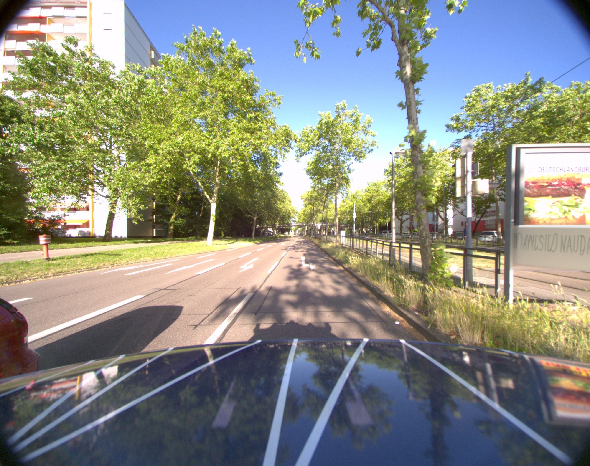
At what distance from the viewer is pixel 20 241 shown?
14.0 m

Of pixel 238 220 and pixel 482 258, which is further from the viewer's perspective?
pixel 238 220

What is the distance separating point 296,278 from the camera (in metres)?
7.72

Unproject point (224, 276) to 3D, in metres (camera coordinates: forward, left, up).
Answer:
(8.50, 2.94, -1.70)

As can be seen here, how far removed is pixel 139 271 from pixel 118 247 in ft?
32.0

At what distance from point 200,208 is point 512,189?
42836 millimetres

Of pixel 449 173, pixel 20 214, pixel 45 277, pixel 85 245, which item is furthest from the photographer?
pixel 449 173

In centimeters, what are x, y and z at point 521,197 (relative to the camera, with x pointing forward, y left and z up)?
(314, -342, 58)

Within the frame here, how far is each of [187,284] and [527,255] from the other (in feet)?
28.6

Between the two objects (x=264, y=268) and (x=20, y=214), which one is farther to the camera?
(x=20, y=214)

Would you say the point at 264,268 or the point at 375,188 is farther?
the point at 375,188

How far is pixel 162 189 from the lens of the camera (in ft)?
82.0

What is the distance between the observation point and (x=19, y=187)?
14096 mm

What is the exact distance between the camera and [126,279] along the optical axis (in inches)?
327

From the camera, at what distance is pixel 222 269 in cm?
1019

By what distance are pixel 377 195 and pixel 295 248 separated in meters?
27.7

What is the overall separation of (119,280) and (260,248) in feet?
50.4

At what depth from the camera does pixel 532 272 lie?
3197 mm

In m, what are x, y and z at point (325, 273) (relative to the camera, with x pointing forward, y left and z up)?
(8.40, -1.20, -1.55)

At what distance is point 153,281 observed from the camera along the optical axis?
7.97m

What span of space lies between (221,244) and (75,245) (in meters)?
12.4

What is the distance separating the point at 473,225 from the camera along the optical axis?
5438 millimetres

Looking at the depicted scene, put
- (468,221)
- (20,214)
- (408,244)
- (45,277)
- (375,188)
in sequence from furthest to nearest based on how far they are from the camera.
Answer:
(375,188)
(408,244)
(20,214)
(45,277)
(468,221)
